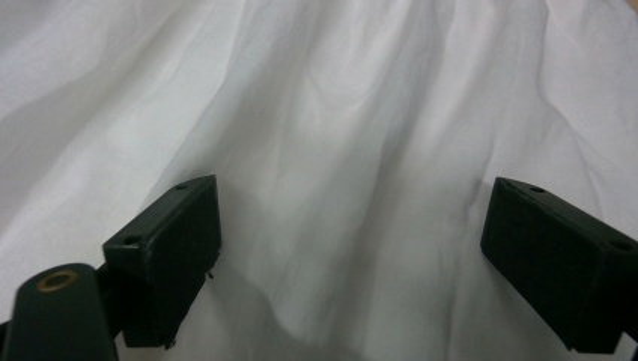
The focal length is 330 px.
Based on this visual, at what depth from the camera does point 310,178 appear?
109 mm

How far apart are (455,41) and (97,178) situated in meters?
0.156

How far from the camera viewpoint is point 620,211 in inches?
4.05

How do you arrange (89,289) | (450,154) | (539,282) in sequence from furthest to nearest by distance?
(450,154) > (539,282) > (89,289)

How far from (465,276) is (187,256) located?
0.078m

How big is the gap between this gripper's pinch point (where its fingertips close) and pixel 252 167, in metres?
0.035

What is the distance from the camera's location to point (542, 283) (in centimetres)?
7.6

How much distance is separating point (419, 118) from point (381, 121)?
16 millimetres

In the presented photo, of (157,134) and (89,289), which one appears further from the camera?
(157,134)

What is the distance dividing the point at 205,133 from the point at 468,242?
3.77 inches

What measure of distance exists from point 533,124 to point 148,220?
131mm

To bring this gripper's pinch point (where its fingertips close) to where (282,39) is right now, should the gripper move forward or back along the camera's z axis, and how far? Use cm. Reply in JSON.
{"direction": "forward", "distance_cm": 3.0}

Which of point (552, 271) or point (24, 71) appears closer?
point (552, 271)

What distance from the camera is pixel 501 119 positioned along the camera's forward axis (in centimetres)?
12.2

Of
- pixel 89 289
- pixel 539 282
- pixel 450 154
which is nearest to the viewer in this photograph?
pixel 89 289

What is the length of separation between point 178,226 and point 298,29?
0.362 ft

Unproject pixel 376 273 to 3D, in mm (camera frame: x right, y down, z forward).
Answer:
(17, 27, 96)

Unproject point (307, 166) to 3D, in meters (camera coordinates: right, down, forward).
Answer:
(-0.003, -0.005, 0.113)

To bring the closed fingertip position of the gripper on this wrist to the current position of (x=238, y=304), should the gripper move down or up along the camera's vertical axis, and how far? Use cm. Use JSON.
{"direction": "down", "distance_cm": 2.7}

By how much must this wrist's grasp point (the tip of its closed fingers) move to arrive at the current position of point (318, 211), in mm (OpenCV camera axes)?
(-9, 1, -10)

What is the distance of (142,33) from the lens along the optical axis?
0.501 feet

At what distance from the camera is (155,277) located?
0.212 ft

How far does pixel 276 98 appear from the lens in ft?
0.431

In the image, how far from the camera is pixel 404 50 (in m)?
0.140

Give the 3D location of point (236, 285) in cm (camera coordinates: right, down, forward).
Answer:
(-2.4, 3.0, 9.6)

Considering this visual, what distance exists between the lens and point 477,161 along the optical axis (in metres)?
0.113

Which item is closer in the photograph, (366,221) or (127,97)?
(366,221)
